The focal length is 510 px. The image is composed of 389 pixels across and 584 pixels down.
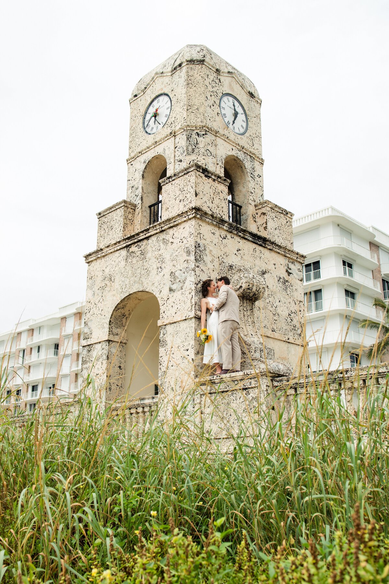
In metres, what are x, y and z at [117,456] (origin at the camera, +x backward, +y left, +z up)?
(-3.86, 0.58, -1.24)

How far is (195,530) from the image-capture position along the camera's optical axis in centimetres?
345

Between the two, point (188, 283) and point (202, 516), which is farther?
point (188, 283)

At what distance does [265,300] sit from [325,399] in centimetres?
641

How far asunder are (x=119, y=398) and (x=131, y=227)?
6801 millimetres

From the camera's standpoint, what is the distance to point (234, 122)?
36.2ft

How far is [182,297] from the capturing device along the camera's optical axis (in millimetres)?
8664

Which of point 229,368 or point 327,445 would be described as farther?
point 229,368

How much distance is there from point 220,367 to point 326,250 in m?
23.7

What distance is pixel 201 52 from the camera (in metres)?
10.8

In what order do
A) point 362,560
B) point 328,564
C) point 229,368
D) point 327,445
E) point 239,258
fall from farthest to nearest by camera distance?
point 239,258 → point 229,368 → point 327,445 → point 328,564 → point 362,560

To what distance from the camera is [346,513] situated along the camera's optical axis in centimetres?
276

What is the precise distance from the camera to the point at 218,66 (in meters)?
11.0

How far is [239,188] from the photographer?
11.0 meters

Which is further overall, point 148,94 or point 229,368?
point 148,94

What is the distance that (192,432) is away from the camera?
15.2 feet

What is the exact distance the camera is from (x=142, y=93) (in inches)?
460

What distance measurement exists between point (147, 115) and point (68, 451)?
9.21 m

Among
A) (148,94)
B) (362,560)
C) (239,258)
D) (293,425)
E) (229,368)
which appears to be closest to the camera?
(362,560)

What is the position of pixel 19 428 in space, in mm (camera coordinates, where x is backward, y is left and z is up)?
(-4613, 1570, -1223)

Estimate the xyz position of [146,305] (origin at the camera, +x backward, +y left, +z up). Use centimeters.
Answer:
(-1083, 102, -28)

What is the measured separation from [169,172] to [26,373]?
3422cm

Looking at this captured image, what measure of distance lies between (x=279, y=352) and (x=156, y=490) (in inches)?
249
